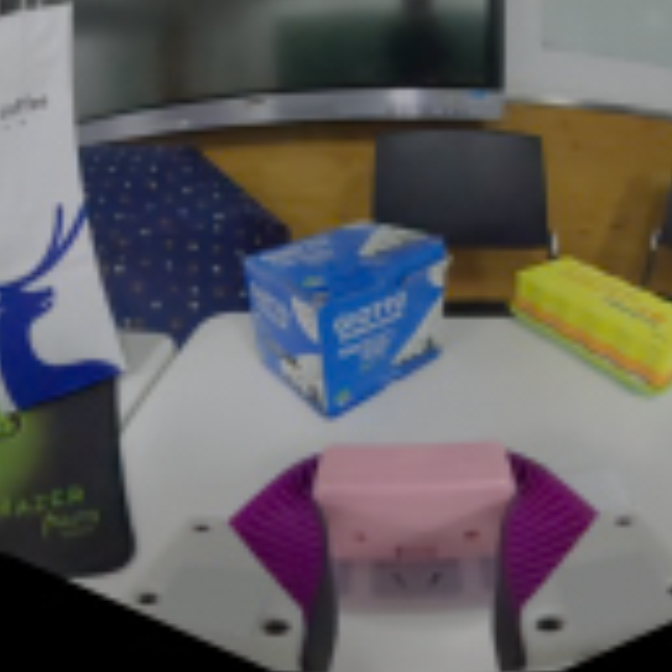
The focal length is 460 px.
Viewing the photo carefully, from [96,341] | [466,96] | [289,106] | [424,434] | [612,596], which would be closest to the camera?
[612,596]

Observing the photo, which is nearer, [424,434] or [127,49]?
[424,434]

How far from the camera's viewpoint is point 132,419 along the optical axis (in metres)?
0.31

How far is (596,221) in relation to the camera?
4.094 ft

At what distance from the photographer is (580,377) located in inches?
11.84

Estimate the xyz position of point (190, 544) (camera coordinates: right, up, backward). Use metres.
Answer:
(-0.038, -0.052, -0.101)

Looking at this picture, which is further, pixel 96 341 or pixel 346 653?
pixel 96 341

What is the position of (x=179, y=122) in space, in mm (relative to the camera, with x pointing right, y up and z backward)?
(-487, 602, -1186)

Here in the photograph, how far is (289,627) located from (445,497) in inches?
2.74

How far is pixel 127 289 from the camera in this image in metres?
0.87

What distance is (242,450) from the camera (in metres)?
0.28

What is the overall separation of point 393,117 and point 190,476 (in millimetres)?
1083

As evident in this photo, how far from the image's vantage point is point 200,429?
0.30 metres

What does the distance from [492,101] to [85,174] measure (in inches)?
41.49

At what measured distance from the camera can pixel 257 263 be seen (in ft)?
0.99

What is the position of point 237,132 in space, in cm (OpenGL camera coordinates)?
(-32.4, 60.4, -127.8)

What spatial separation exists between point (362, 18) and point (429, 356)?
103.3 centimetres

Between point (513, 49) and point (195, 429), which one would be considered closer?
point (195, 429)

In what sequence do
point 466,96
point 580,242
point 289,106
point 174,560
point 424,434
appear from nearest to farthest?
point 174,560 < point 424,434 < point 466,96 < point 289,106 < point 580,242

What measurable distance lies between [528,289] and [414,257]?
130mm

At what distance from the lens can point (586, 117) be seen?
108.0cm

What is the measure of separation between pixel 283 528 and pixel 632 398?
0.886 ft

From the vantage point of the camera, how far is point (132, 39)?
1.06 meters
